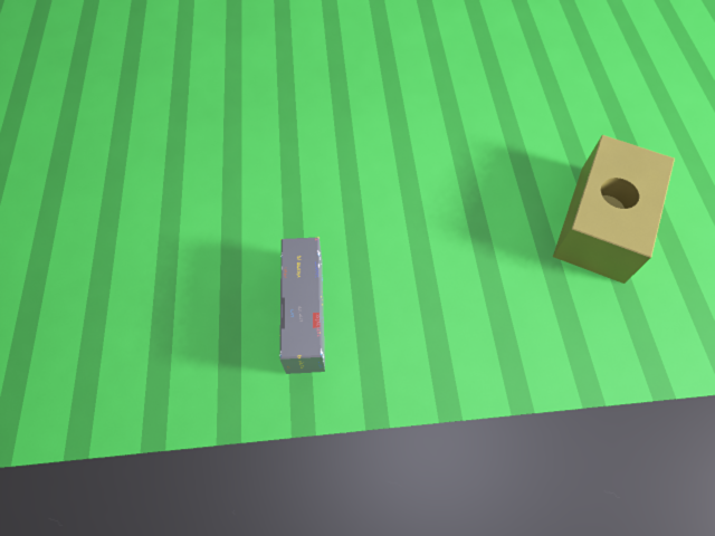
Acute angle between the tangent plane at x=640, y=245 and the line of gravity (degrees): 90
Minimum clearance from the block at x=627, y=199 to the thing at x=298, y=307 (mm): 130
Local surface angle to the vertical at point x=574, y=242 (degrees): 0
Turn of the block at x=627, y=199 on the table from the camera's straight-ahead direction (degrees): 25
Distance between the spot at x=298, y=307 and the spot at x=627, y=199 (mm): 190
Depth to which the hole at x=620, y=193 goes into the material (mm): 16
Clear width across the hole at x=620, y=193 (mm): 20
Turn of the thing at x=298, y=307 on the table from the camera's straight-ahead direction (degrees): 3
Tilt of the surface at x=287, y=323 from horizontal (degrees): 1
